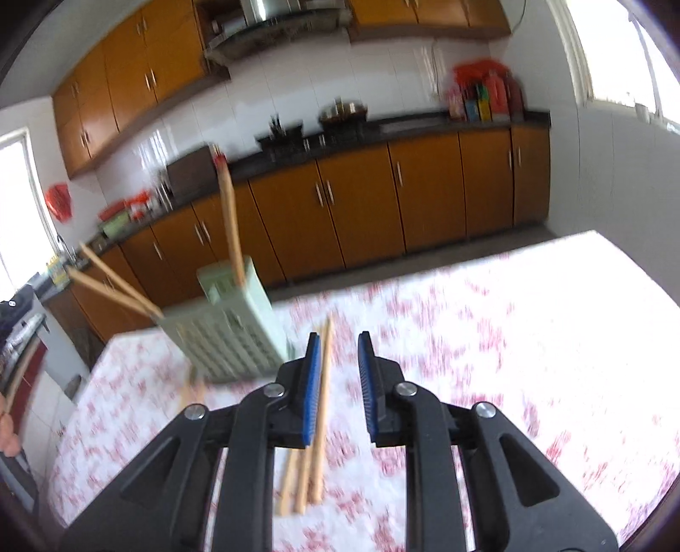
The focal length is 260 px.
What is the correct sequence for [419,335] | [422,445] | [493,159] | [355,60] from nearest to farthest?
[422,445] → [419,335] → [493,159] → [355,60]

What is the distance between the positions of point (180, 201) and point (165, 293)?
0.676 metres

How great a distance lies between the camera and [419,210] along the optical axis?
1369 millimetres

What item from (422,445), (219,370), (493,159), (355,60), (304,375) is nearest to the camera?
(422,445)

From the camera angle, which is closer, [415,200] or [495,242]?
[415,200]

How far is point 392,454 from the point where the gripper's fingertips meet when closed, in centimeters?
15.6

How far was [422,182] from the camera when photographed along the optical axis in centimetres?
127.7

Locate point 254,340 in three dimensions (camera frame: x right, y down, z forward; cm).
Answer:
(-8.6, 6.5, 25.1)

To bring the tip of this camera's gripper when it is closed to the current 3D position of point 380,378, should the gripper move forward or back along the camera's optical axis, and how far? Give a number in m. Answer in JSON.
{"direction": "back", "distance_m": 0.044}

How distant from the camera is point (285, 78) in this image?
136.9cm

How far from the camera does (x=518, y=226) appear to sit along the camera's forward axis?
56.59 inches

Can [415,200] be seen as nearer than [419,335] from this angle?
No

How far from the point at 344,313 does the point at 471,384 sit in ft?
0.688

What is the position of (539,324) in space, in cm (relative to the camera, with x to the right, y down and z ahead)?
(26.3, 6.2, 26.5)

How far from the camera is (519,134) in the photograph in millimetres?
1089

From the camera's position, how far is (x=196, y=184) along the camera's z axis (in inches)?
64.68

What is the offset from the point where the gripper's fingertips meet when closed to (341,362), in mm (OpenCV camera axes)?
(3, 69, 182)

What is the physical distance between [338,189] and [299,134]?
448mm

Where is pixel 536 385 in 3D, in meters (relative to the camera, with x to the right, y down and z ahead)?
(0.213, 0.117, 0.203)

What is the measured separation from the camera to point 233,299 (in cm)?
21.8

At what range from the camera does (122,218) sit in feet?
5.089

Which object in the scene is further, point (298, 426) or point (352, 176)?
point (352, 176)

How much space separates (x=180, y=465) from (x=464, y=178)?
1542 millimetres

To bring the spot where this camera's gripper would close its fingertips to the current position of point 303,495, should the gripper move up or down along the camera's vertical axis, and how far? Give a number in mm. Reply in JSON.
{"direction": "down", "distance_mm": 167}

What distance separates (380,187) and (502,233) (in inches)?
37.53

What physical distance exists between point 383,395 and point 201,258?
162.4 cm

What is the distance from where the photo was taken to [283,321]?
39.8cm
